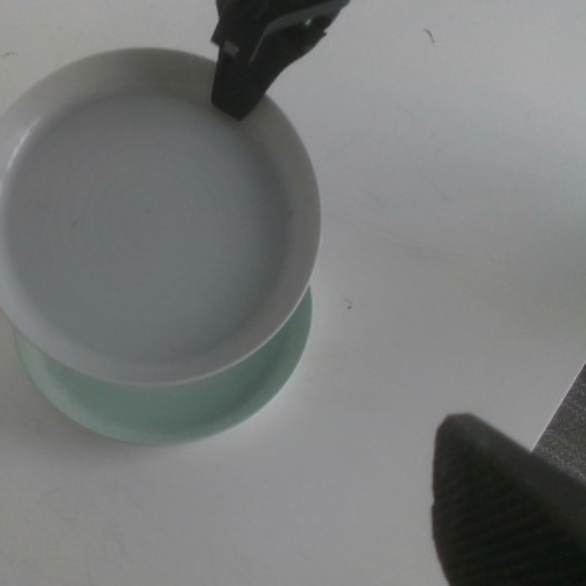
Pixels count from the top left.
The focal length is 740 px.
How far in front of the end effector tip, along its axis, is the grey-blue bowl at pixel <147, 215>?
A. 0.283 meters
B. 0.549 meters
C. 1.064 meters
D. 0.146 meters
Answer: A
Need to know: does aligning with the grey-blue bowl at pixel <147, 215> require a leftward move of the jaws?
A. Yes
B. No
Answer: A
